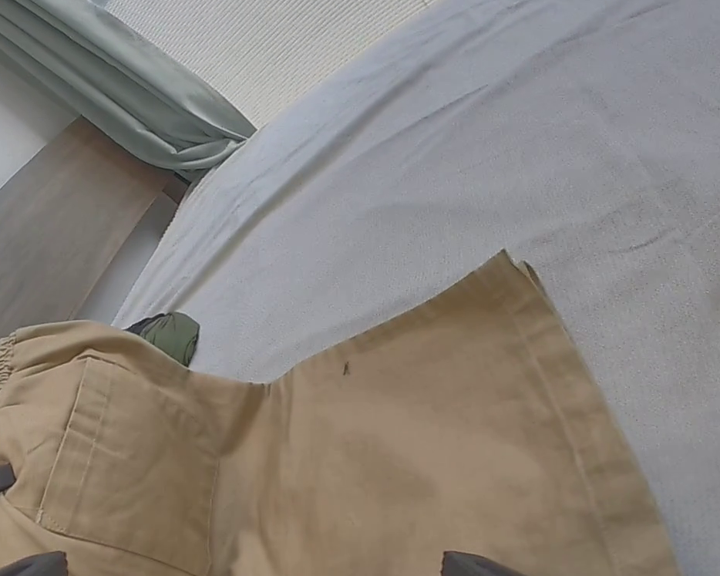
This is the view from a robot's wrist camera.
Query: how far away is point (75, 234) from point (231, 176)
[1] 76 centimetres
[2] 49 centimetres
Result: [2]
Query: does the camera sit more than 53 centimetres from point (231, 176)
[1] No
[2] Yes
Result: [2]
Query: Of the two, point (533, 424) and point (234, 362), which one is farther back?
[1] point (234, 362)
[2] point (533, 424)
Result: [1]
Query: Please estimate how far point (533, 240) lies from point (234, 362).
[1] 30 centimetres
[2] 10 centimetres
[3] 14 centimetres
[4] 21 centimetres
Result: [1]
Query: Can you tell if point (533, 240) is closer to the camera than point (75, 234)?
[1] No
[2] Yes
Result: [2]
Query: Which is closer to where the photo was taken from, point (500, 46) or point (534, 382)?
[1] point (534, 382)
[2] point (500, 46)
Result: [1]
